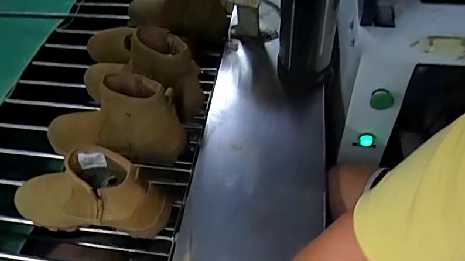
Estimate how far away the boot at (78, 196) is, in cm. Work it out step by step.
Opposite edges: (16, 189), (172, 201)
Physical span ≈ 25.8 cm
Span in the image = √((172 - 16)² + (201 - 189)²) = 156 px
Focal length ≈ 380 px
Distance = focal length × physical span / span in the image = 380 × 25.8 / 156 = 62.8 cm
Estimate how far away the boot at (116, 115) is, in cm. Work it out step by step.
Opposite edges: (48, 127), (186, 138)
Physical span ≈ 26.5 cm
Span in the image = √((186 - 48)² + (138 - 127)²) = 138 px
Distance = focal length × physical span / span in the image = 380 × 26.5 / 138 = 73.0 cm
